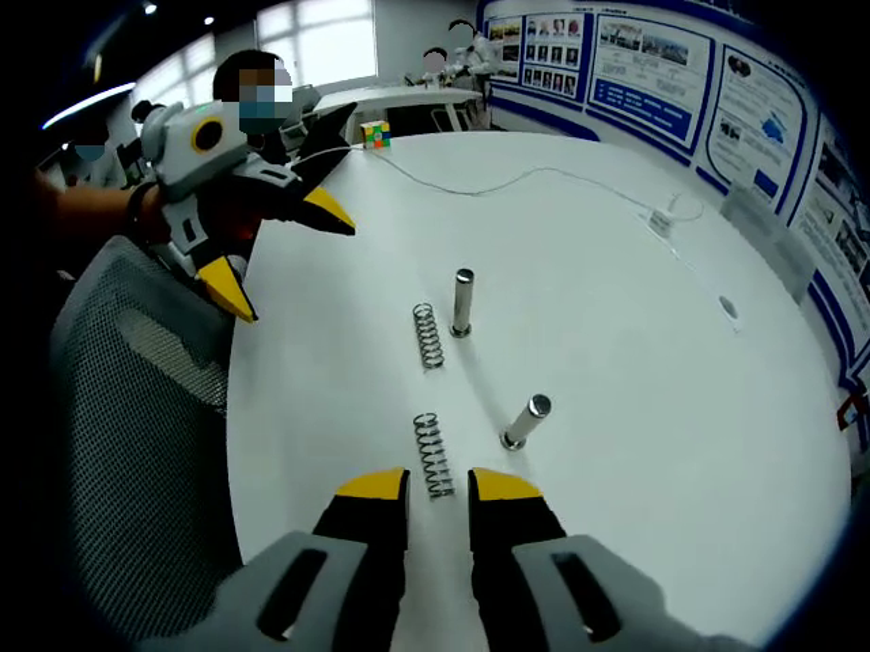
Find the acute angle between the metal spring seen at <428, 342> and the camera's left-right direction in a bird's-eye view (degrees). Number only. 78
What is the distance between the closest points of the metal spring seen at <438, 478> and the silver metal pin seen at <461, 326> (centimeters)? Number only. 6.3
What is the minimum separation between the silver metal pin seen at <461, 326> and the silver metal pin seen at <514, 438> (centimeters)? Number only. 8.0
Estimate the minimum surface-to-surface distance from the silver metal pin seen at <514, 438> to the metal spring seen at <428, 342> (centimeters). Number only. 6.5
